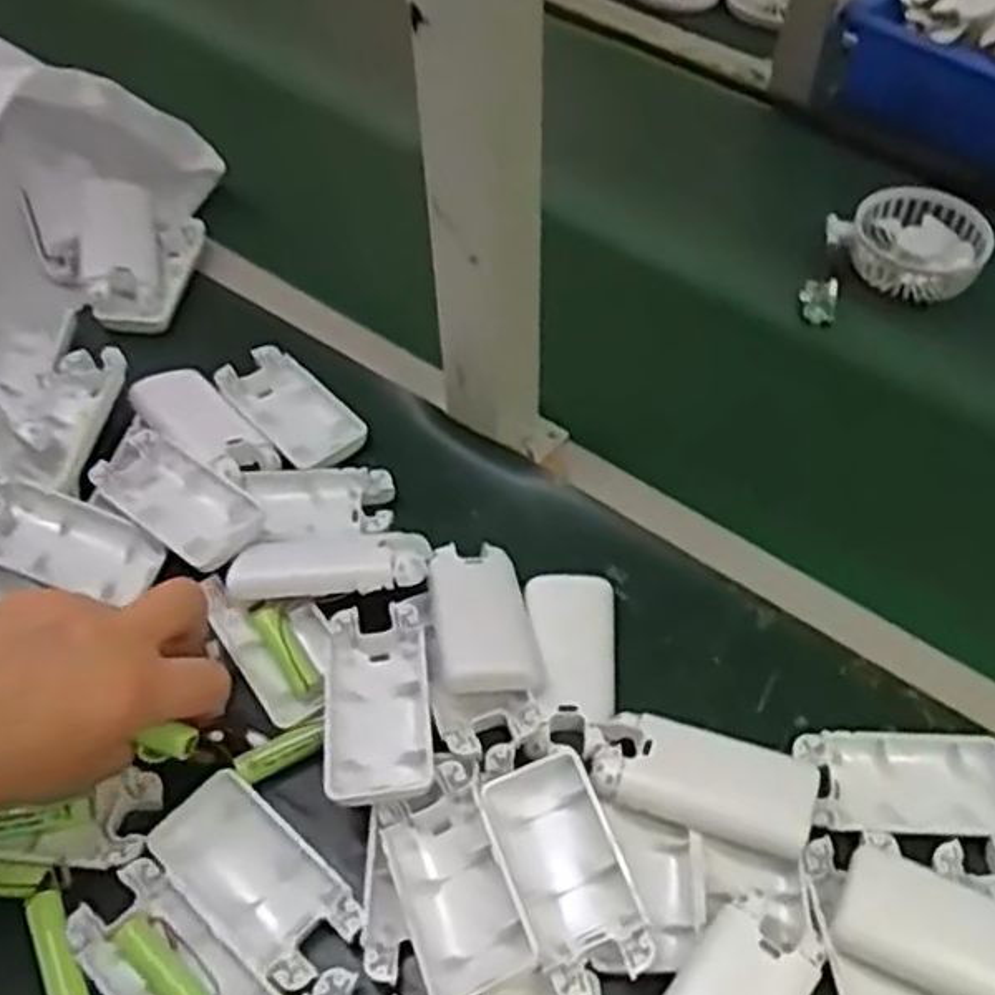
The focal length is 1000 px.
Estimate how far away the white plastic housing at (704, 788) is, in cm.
43.9
